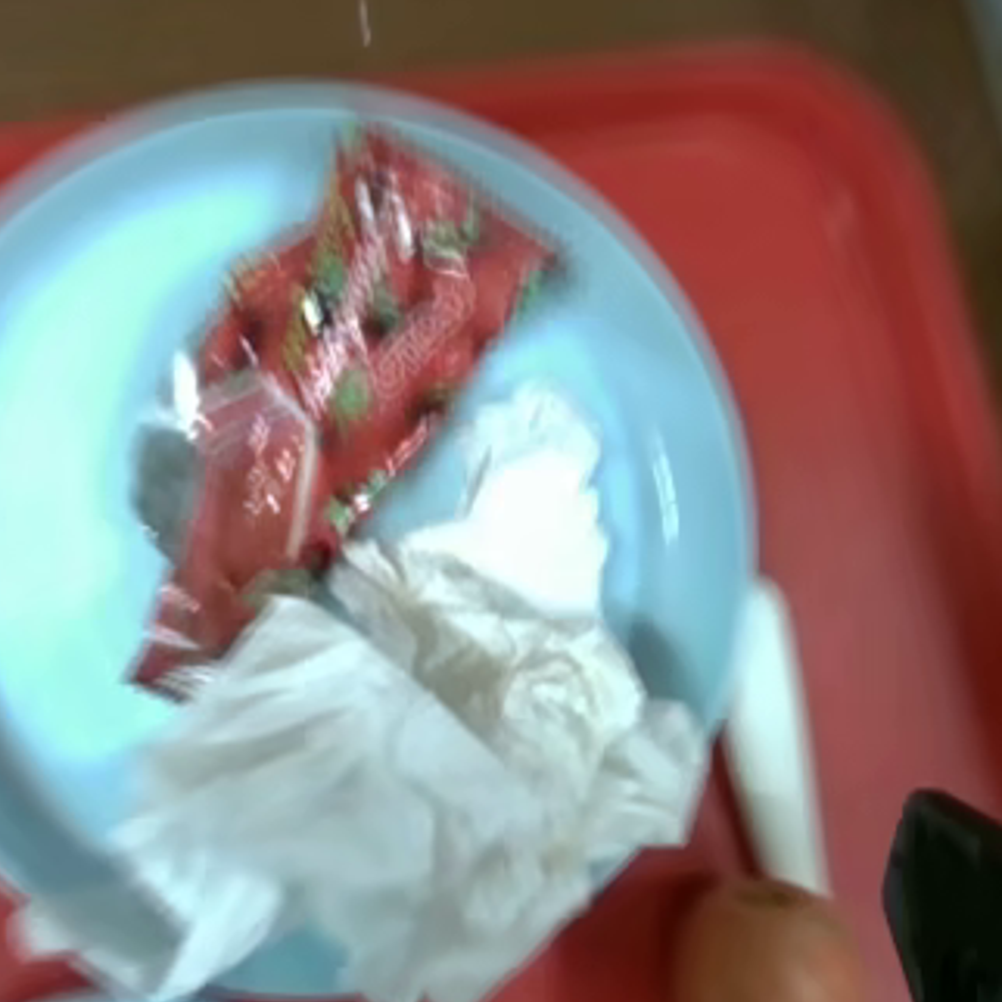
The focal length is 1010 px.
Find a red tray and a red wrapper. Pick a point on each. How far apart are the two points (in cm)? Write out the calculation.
Red tray: at (748, 157), depth ≈ 26.3 cm
Red wrapper: at (365, 312), depth ≈ 22.1 cm
Offset across the image ≈ 10.9 cm
Depth offset = 26.3 - 22.1 = 4.2 cm
Straight-line distance = √(offset across the image² + depth offset²) = √(10.9² + 4.2²) = 11.7 cm
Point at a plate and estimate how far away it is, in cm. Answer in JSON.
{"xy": [1, 555], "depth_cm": 20.9}
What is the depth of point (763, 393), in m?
0.255
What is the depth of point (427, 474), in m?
0.231
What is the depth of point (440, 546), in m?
0.228
